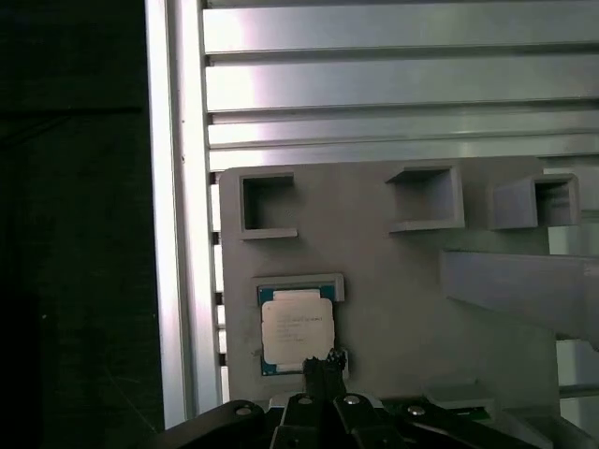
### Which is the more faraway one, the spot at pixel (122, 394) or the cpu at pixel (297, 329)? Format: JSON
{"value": "spot at pixel (122, 394)"}

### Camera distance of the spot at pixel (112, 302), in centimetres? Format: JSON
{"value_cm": 104.7}

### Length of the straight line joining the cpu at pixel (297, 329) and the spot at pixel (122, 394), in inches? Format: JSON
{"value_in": 40.6}

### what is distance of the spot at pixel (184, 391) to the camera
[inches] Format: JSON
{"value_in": 9.5}

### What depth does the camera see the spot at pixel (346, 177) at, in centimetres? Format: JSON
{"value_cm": 24.4}

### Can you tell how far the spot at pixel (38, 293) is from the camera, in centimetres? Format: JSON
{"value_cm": 104.3}

